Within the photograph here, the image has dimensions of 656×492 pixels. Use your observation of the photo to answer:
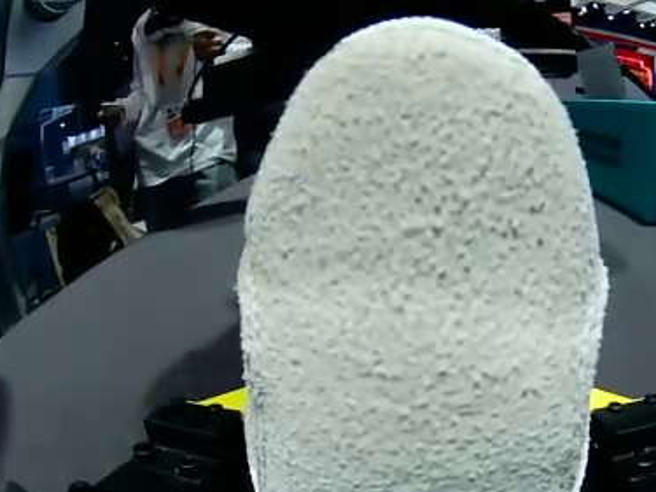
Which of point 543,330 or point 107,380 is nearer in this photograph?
point 543,330

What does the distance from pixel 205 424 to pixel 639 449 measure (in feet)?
0.313

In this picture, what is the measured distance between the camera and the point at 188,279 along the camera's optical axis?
1.000 ft

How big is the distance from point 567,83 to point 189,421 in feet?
9.328

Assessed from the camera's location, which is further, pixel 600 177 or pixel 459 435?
pixel 600 177

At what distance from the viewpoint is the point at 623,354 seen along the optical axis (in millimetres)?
139

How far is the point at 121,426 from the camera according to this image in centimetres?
14.7

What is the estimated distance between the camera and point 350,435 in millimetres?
51

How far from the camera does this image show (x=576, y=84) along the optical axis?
201.1 cm

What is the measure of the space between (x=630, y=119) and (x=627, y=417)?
0.425 metres

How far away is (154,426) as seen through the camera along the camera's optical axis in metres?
0.073

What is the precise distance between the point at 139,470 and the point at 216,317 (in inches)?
7.26

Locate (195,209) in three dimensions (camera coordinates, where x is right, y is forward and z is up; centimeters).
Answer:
(-21.1, 55.6, 5.6)

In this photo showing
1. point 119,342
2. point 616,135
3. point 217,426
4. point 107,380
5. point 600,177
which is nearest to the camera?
point 217,426

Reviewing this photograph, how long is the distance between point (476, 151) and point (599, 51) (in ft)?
2.993

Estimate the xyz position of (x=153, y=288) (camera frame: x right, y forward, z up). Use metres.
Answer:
(-0.154, 0.296, -0.035)

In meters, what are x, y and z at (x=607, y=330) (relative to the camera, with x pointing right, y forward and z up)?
(0.155, 0.161, -0.049)

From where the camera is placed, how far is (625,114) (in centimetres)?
31.9

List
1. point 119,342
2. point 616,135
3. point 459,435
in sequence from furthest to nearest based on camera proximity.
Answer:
point 616,135 → point 119,342 → point 459,435

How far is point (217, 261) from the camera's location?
0.335 m

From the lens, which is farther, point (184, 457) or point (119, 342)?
point (119, 342)

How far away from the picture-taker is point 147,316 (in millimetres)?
251

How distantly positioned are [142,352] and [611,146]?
542 mm
